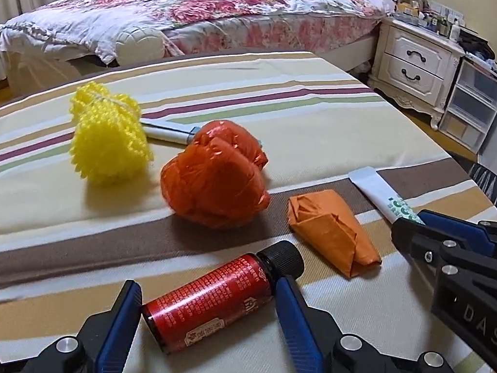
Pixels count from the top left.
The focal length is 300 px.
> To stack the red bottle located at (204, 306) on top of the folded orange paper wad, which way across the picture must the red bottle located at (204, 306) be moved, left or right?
Right
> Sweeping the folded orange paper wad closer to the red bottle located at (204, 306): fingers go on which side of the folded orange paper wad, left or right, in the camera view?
Right
